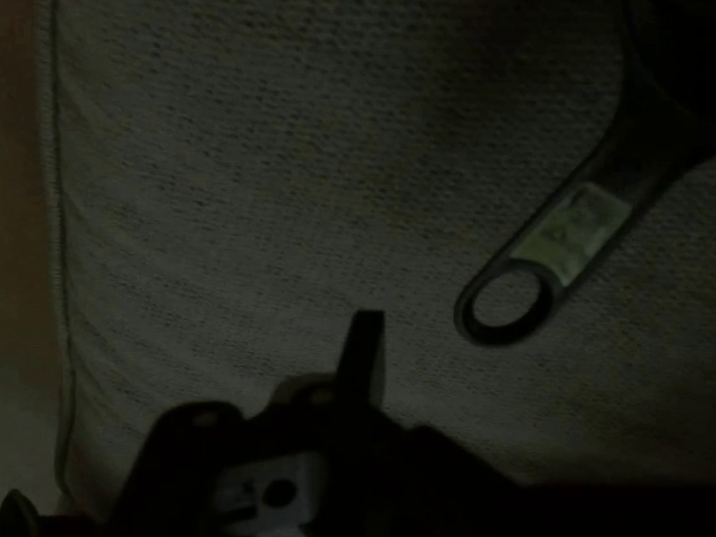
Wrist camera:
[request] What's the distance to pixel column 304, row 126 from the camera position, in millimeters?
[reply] 193 millimeters
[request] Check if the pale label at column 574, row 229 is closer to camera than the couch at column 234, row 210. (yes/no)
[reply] yes
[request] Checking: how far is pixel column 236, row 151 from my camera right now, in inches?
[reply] 8.1 inches
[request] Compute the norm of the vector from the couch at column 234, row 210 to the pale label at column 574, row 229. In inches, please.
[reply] 4.8 inches
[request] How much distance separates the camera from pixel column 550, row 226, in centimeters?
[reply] 14.2 centimeters
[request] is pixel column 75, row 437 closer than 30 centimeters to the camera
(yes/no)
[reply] no
